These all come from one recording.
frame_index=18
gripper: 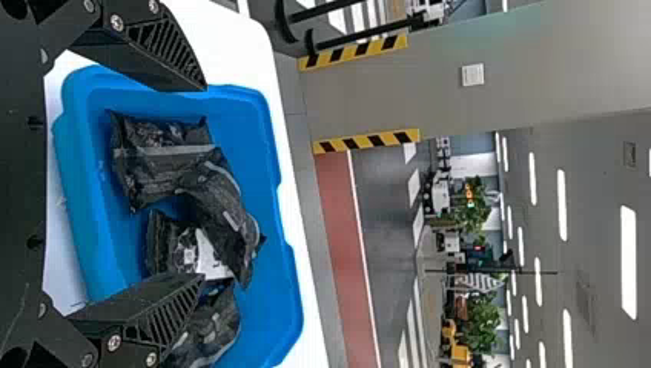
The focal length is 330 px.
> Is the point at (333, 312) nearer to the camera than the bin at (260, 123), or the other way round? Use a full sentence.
Weighing the bin at (260, 123) against the point at (333, 312) for camera distance, the nearer is the bin at (260, 123).
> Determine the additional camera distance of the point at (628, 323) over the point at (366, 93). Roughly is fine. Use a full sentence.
The depth of the point at (628, 323) minus the depth of the point at (366, 93) comes out to 1.5 metres.
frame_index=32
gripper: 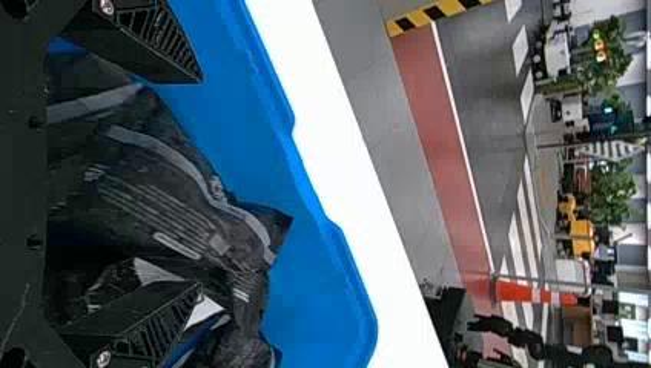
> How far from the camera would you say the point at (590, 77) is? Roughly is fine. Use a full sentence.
The estimated depth of the point at (590, 77) from the camera is 7.2 metres.
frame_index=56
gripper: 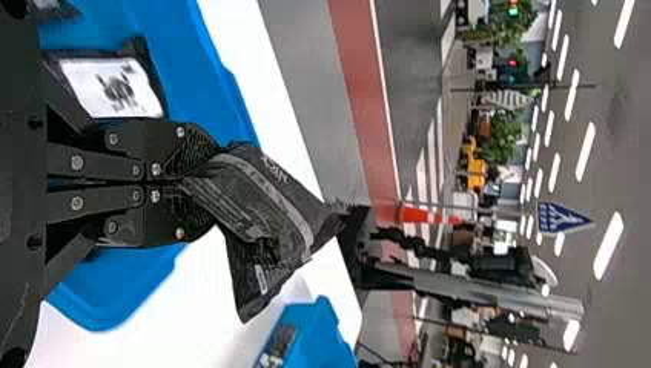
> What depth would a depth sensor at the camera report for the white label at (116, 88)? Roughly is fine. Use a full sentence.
The depth of the white label at (116, 88) is 0.3 metres.
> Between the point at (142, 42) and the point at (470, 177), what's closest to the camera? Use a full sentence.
From the camera's viewpoint, the closer of the point at (142, 42) and the point at (470, 177) is the point at (142, 42).
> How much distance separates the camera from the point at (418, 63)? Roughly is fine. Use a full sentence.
The z-distance from the camera to the point at (418, 63) is 4.8 metres.
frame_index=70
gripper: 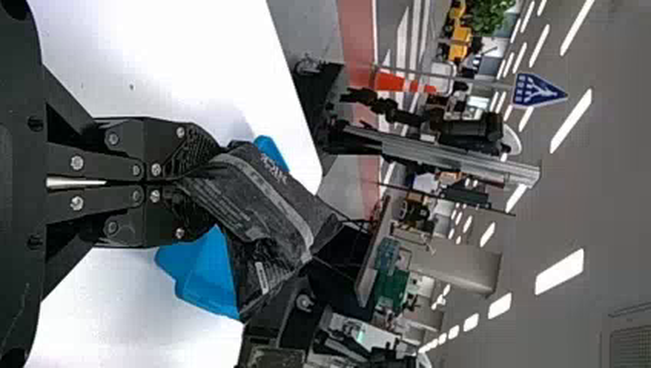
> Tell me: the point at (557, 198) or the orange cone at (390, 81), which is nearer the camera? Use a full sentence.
The nearer to the camera, of the point at (557, 198) and the orange cone at (390, 81), is the orange cone at (390, 81).
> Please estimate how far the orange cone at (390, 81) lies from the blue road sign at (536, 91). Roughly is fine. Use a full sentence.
The segment joining the orange cone at (390, 81) and the blue road sign at (536, 91) has a length of 1.5 metres.
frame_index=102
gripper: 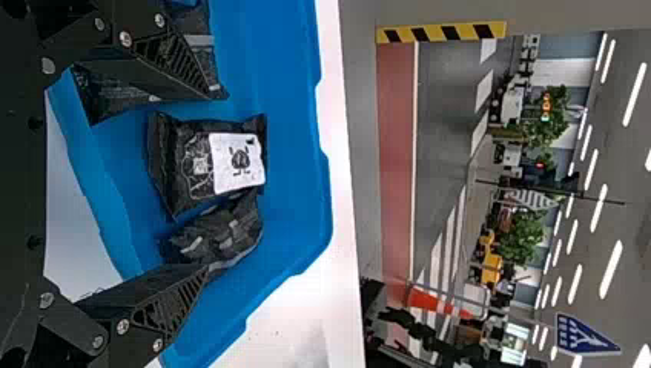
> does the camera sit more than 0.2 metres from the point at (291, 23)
yep
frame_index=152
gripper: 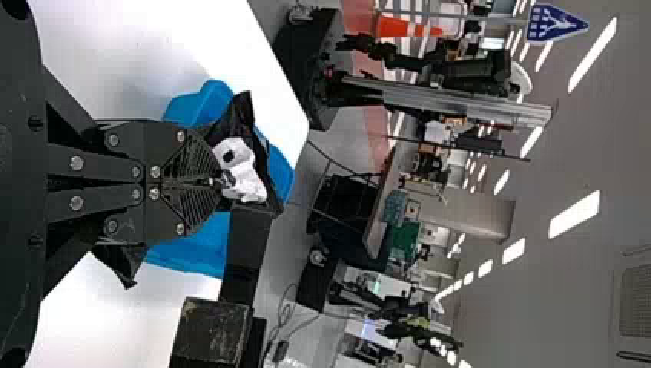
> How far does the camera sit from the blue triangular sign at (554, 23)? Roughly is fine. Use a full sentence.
The blue triangular sign at (554, 23) is at a depth of 3.0 metres.
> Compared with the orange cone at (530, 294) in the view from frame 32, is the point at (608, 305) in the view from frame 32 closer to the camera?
nope
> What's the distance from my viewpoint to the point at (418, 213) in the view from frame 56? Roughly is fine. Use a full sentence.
The z-distance from the camera to the point at (418, 213) in the view from frame 56 is 4.2 metres.
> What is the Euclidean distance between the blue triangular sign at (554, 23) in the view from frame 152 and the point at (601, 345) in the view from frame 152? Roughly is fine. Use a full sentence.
The direct distance between the blue triangular sign at (554, 23) in the view from frame 152 and the point at (601, 345) in the view from frame 152 works out to 2.9 metres.
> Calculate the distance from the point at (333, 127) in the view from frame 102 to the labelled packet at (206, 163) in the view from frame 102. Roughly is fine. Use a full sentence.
The estimated distance from the labelled packet at (206, 163) in the view from frame 102 to the point at (333, 127) in the view from frame 102 is 0.3 metres.
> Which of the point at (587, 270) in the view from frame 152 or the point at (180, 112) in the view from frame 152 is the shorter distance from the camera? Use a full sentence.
In the comparison between the point at (587, 270) in the view from frame 152 and the point at (180, 112) in the view from frame 152, the closer to the camera is the point at (180, 112) in the view from frame 152.
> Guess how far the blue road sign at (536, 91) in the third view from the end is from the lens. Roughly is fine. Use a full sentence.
The blue road sign at (536, 91) in the third view from the end sits 3.3 metres from the camera.
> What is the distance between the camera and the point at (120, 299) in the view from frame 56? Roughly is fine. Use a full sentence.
The camera sees the point at (120, 299) in the view from frame 56 at a depth of 0.3 metres.
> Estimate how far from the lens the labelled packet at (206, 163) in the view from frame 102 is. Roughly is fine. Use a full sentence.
The labelled packet at (206, 163) in the view from frame 102 is at a depth of 0.3 metres.
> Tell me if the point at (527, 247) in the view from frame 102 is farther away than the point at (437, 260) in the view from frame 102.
yep
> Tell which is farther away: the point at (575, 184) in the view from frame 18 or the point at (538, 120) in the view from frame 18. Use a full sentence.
Of the point at (575, 184) in the view from frame 18 and the point at (538, 120) in the view from frame 18, the camera is farther from the point at (575, 184) in the view from frame 18.
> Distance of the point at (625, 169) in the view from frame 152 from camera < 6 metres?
yep
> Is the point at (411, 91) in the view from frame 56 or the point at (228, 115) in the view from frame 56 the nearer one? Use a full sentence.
Between the point at (411, 91) in the view from frame 56 and the point at (228, 115) in the view from frame 56, the one more in the foreground is the point at (228, 115) in the view from frame 56.
